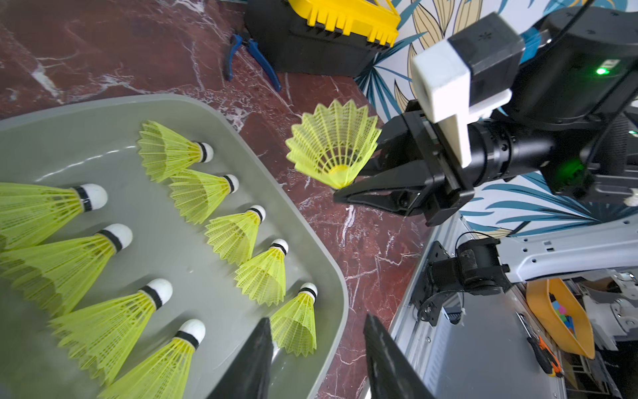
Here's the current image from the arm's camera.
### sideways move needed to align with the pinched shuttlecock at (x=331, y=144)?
1.0 centimetres right

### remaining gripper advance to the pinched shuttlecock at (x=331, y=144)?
11.8 centimetres

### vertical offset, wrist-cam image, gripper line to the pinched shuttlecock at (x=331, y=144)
4.3 centimetres up

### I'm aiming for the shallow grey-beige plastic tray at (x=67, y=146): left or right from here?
left

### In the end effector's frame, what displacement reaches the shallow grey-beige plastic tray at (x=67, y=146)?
25.3 centimetres left, 3.1 centimetres up and 16.1 centimetres forward

